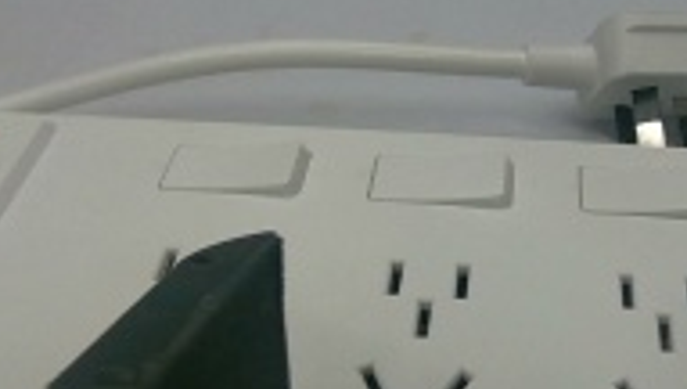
1. How long would a straight line from the point at pixel x=660, y=52 to the power strip at pixel x=526, y=221 be in m? Just the number.
0.059
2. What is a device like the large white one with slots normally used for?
It is used to power several electrical devices from one wall outlet.
3. Check: the power strip at pixel x=526, y=221 nearer than 0.083 m to camera? (Y/N)
N
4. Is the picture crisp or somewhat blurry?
It is somewhat blurry, with soft edges and little fine detail.
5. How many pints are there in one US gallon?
Eight pints
6. Depth of the point at pixel x=660, y=52 from the viewer in m? Just the number.
0.179
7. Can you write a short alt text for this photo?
Close-up of a white power strip with switches and sockets, a white cable behind it and a dark object in front.
